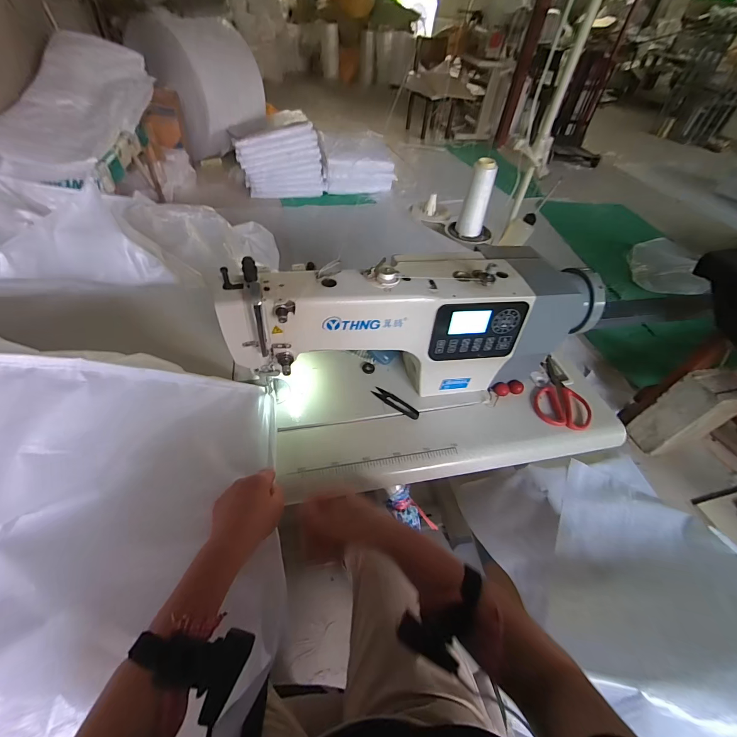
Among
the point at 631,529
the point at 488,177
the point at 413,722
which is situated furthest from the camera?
the point at 488,177

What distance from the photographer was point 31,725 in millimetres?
369

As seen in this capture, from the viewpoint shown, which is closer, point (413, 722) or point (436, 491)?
point (413, 722)

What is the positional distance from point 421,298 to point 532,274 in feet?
0.800

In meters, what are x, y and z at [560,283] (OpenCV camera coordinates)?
(0.321, -0.143, 0.587)

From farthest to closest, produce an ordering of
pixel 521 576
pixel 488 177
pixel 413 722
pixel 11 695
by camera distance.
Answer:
pixel 521 576, pixel 488 177, pixel 413 722, pixel 11 695

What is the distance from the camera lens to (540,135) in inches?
28.04

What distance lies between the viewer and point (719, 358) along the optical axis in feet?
4.620

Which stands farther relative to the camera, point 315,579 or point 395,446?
point 315,579

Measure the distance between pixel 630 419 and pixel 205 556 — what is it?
5.955ft

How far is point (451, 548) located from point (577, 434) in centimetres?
75.2

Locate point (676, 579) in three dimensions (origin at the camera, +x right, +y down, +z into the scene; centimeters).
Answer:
(54.1, 37.1, 61.7)

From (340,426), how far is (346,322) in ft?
0.644

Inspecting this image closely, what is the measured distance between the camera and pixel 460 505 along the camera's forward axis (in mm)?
1150

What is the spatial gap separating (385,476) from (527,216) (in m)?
0.678

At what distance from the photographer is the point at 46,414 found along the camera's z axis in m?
0.408

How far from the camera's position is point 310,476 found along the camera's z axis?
0.552 meters

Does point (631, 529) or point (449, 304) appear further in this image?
point (631, 529)

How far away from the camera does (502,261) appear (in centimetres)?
59.5

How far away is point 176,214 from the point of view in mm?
1404

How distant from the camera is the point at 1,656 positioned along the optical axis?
0.363 meters

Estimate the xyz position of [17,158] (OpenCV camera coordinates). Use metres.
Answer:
(-1.696, -1.013, 1.694)

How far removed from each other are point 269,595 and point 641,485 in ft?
2.758
